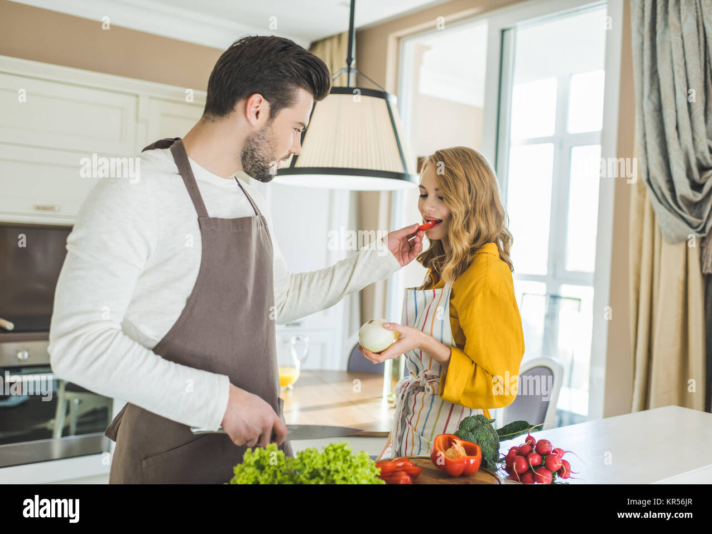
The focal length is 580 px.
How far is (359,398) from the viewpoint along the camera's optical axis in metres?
2.50

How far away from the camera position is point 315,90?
1.20m

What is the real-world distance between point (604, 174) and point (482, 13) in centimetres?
127

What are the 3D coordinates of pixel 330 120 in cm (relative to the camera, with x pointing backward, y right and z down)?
(-183, -8, -46)

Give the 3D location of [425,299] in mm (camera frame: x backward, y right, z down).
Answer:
(-1652, 197, 94)

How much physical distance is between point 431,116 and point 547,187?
269 centimetres

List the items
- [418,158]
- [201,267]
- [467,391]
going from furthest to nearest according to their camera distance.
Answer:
[418,158] > [467,391] > [201,267]

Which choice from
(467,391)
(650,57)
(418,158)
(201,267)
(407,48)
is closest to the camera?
(201,267)

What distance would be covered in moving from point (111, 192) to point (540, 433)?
122cm

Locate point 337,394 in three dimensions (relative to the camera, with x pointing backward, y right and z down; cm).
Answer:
(-255, -8, 56)

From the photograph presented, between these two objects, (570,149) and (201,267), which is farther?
(570,149)

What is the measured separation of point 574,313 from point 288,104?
2.18m

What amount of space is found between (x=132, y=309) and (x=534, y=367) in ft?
5.53

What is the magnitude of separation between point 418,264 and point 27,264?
3.30 m

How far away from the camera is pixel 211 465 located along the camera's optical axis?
113cm

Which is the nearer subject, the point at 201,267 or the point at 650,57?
the point at 201,267

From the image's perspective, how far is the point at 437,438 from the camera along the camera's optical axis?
1.22m

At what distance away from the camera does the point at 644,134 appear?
2336 mm

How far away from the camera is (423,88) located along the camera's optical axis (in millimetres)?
5373

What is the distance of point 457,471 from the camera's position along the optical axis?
1148 millimetres

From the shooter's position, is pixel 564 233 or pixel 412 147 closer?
pixel 564 233

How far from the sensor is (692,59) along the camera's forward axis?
2.19 m

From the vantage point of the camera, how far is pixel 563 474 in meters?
1.19
